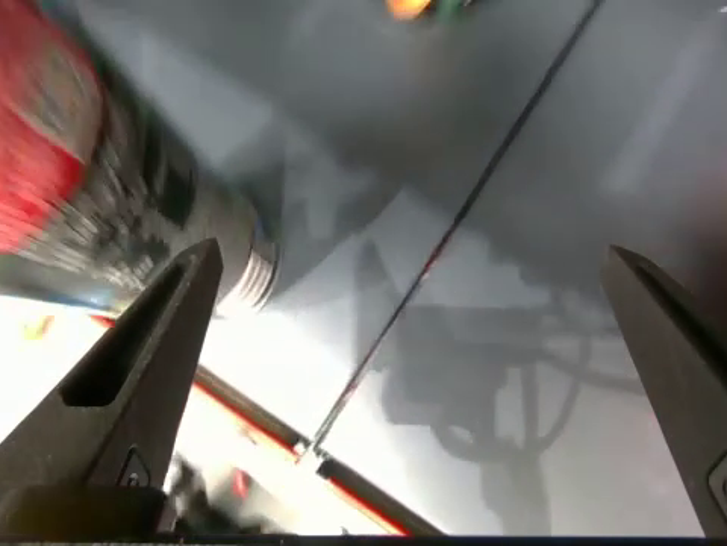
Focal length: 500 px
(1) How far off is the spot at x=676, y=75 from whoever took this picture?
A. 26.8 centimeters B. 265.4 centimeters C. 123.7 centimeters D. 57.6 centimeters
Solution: A
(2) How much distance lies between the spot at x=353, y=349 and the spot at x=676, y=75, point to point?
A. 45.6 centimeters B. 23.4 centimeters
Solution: B
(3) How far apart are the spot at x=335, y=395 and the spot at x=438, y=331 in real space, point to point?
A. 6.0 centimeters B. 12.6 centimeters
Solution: A
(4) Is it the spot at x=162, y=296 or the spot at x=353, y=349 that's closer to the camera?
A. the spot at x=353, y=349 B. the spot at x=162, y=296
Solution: B
